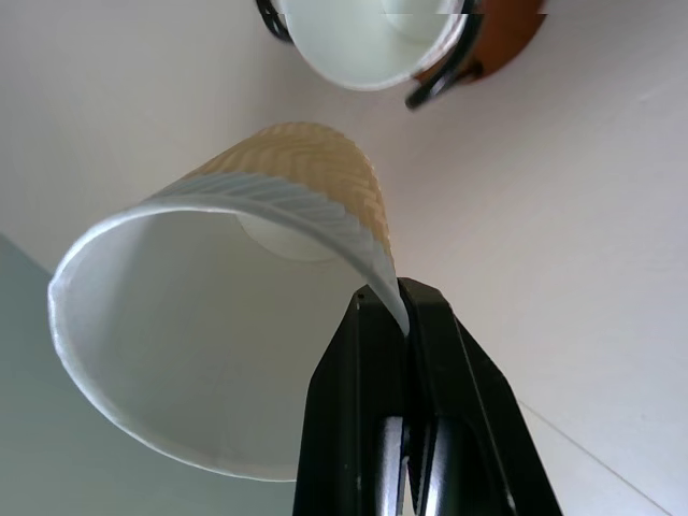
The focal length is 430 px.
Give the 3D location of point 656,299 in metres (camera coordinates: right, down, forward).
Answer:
(0.203, 0.025, 0.273)

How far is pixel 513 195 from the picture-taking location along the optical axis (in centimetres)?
28.0

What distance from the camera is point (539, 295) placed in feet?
1.014

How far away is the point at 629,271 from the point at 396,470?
0.904 feet

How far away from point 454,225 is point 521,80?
4.18 inches

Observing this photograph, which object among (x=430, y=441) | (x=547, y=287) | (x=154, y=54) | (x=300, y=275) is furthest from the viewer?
(x=154, y=54)

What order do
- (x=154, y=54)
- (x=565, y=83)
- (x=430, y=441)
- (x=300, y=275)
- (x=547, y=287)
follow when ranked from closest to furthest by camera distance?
(x=430, y=441) → (x=300, y=275) → (x=565, y=83) → (x=547, y=287) → (x=154, y=54)

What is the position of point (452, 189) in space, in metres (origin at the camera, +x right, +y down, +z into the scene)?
(0.075, -0.050, 0.297)

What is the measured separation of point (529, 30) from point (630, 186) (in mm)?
108

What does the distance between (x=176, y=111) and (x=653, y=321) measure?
41.1 cm

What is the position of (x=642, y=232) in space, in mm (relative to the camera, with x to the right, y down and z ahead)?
(182, -17, 256)

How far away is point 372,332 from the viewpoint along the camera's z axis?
0.069 meters

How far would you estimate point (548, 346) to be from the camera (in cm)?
32.9

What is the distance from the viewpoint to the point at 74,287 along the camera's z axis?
7.9cm

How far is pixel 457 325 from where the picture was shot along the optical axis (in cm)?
7.1

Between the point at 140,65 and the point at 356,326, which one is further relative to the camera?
the point at 140,65

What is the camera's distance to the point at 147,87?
0.381 m

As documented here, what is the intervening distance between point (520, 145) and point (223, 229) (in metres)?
0.198

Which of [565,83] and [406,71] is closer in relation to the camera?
[406,71]

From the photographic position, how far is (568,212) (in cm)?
26.9

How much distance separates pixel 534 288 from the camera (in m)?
0.308

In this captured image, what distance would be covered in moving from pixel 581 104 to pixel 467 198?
0.088 m

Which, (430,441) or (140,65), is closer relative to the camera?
(430,441)
